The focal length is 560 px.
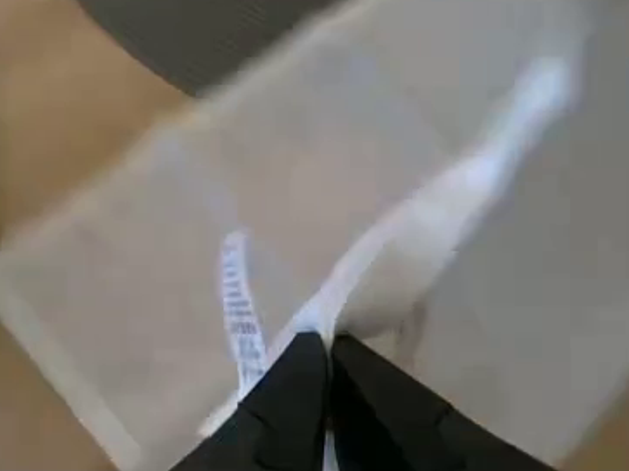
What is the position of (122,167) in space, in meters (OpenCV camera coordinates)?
(-0.096, -0.034, 0.273)

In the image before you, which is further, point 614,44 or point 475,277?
point 614,44

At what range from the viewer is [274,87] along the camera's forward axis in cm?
31.3

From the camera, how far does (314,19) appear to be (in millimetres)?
339

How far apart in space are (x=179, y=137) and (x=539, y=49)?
0.802 feet

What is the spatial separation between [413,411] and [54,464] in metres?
0.20

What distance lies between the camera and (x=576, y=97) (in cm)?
37.4

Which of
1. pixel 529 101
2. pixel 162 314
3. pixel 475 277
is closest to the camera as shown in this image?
pixel 162 314

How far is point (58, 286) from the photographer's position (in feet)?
0.80

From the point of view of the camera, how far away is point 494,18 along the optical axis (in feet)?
1.25

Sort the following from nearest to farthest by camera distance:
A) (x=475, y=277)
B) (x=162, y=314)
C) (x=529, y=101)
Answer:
(x=162, y=314)
(x=475, y=277)
(x=529, y=101)

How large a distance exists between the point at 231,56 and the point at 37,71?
4.02 inches

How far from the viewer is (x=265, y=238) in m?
0.28

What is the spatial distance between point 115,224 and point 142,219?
0.01 m

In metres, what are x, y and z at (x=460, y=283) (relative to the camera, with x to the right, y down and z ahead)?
(0.075, 0.025, 0.300)

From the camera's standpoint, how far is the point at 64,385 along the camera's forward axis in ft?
0.75

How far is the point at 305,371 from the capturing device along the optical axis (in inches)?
3.32

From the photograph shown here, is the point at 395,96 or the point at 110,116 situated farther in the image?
the point at 395,96

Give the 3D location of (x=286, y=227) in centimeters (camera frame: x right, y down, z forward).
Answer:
(-1.5, -0.4, 28.5)

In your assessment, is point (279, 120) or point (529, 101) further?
point (529, 101)

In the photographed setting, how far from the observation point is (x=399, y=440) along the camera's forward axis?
0.06m

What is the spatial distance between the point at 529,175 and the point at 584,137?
0.05 metres
